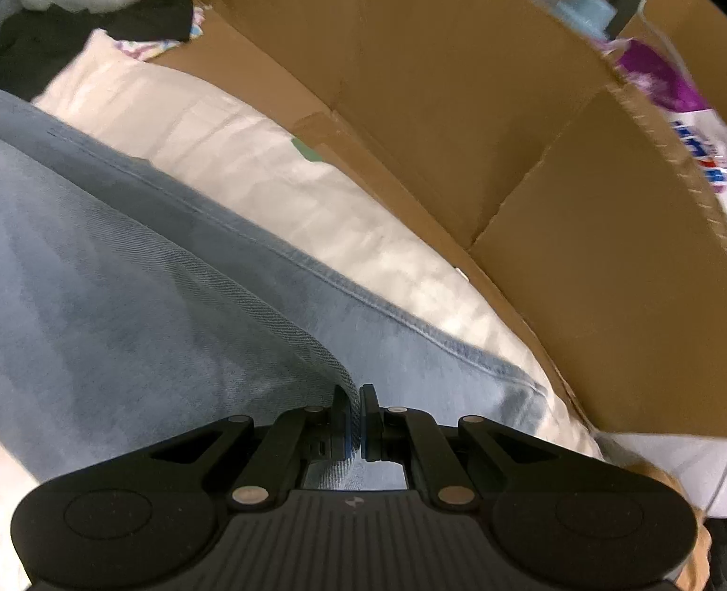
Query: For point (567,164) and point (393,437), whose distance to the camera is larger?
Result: point (567,164)
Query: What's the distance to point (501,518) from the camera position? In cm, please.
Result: 4.7cm
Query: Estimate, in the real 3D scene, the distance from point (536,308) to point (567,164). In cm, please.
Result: 13.2cm
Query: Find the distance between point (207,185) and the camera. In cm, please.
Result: 26.5cm
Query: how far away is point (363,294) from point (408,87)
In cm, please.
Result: 17.3cm
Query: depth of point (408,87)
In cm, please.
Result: 24.9cm
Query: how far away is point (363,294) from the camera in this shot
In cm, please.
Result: 25.0cm
